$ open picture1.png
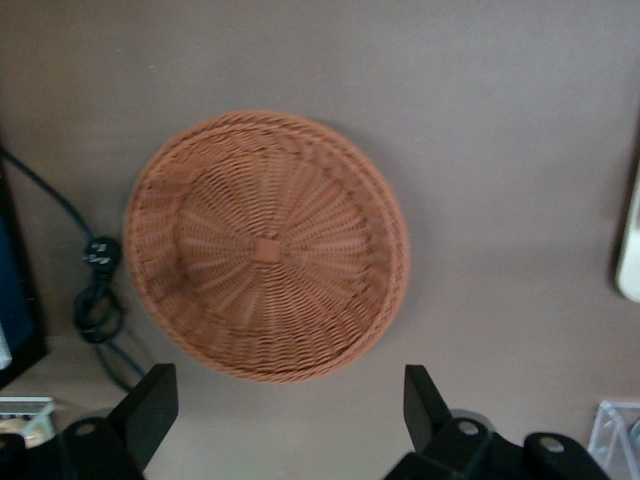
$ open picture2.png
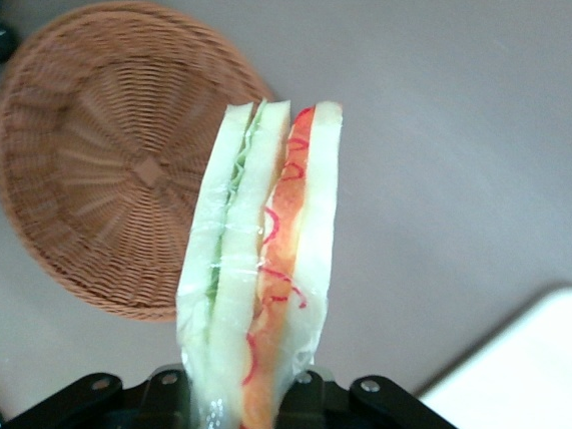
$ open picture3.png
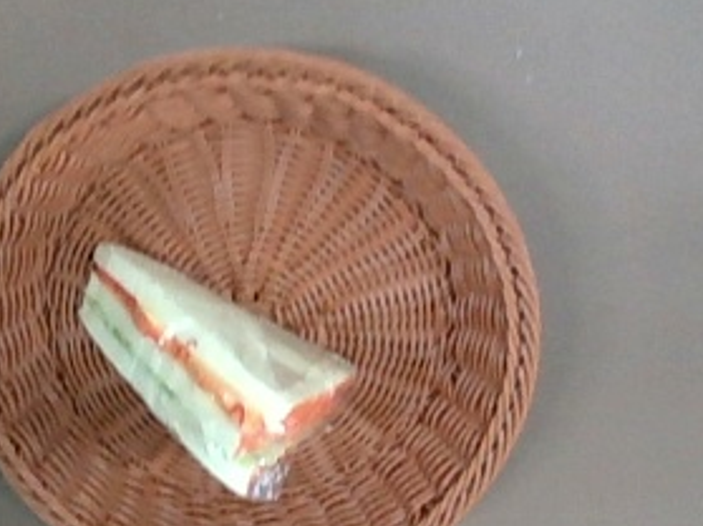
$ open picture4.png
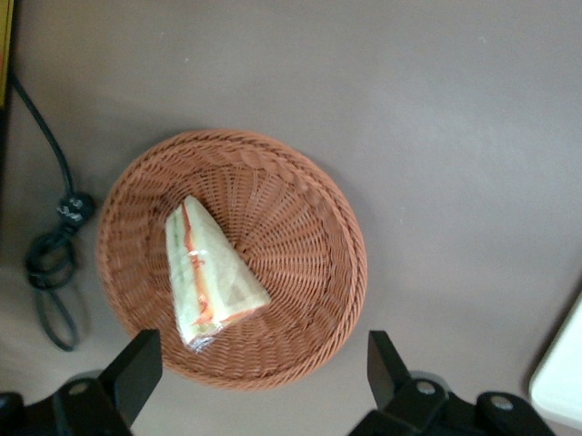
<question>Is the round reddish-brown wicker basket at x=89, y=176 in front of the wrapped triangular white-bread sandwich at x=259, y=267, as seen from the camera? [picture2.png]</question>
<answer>No</answer>
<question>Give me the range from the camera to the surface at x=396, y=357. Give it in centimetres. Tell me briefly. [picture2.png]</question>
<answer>I'd say 43.2 cm.</answer>
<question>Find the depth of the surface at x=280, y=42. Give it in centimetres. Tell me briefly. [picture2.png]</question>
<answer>Maybe 36.4 cm.</answer>
